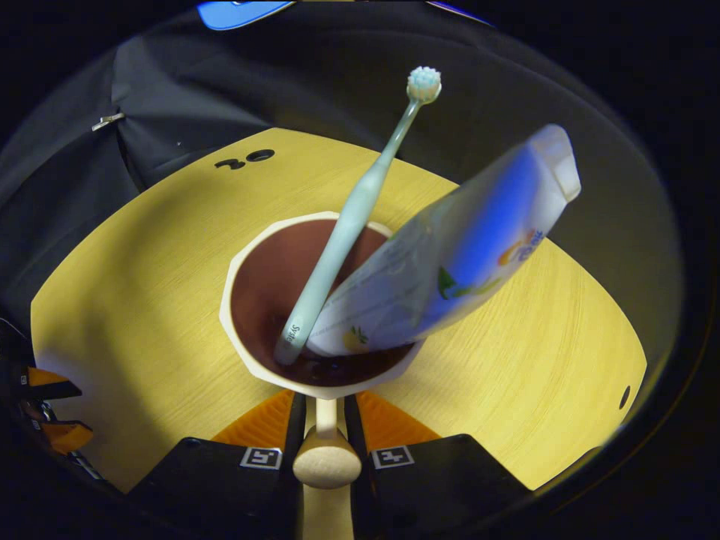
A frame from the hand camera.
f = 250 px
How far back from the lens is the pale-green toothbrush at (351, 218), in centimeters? 9.1
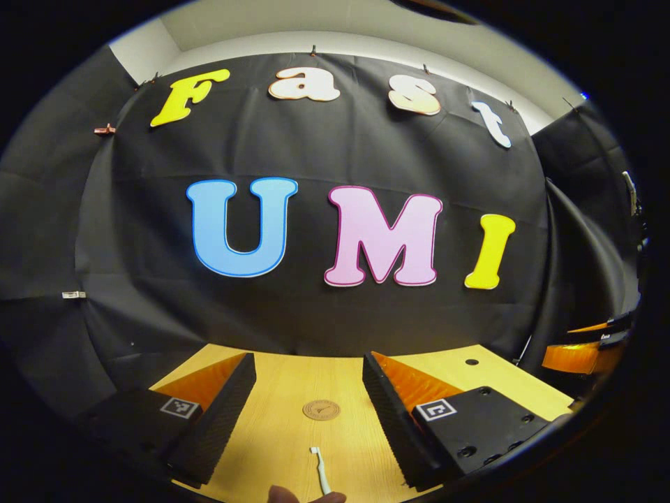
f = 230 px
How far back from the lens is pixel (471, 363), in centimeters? 59.6
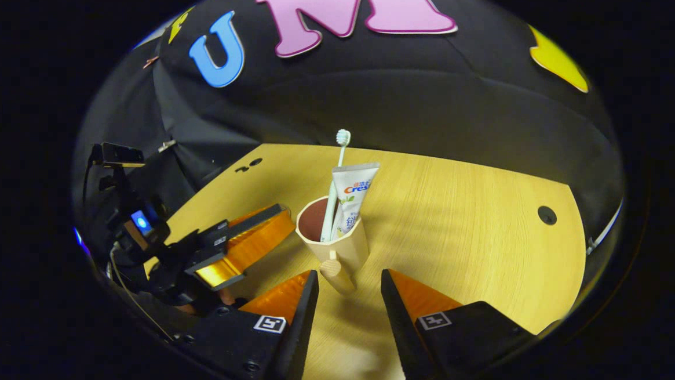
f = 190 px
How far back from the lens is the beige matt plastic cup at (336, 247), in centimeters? 17.2
